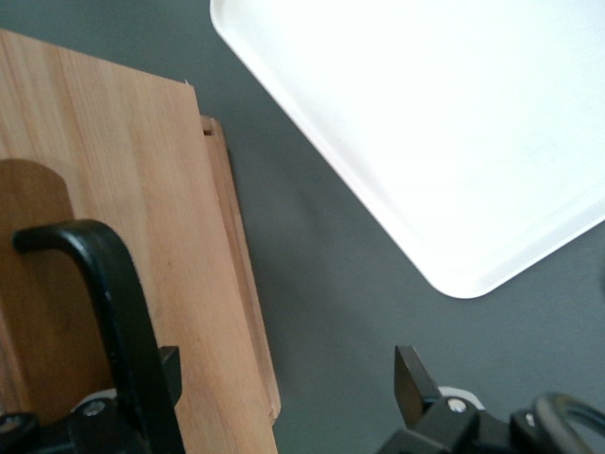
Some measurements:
Of the surface at x=85, y=138 and the handle located at x=110, y=303, the one with the larger depth is the surface at x=85, y=138.
Between the surface at x=380, y=36 and the surface at x=85, y=138, the distance is twenty-six centimetres.
The camera depth at the surface at x=354, y=134 is thirty-four centimetres.
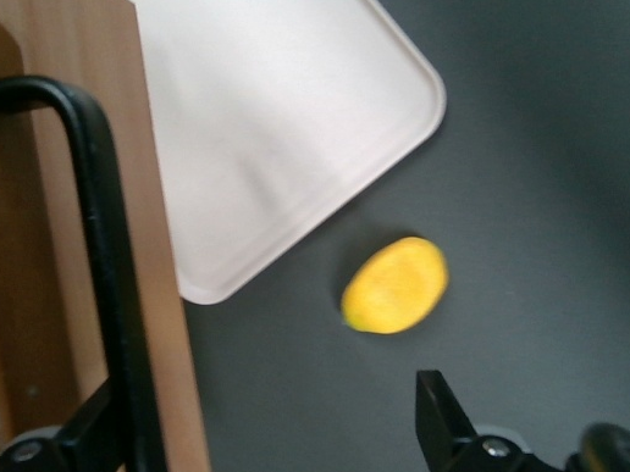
Of the black handle located at x=114, y=279 and the surface at x=126, y=167, the one with the larger depth is the surface at x=126, y=167.
Between the black handle located at x=114, y=279 and the surface at x=71, y=251, the distance is five centimetres.
The camera depth at the surface at x=71, y=251 is sixteen centimetres.
